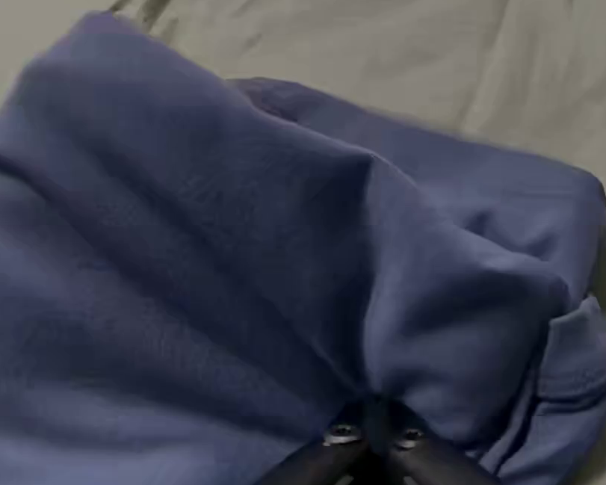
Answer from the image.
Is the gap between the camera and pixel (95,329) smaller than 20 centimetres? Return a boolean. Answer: True
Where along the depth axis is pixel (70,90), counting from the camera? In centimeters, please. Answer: 11.4 centimetres.
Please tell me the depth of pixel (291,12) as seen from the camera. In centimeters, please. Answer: 18.9 centimetres.
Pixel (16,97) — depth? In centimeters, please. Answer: 11.7 centimetres.
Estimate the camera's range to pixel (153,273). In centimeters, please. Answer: 11.5 centimetres.
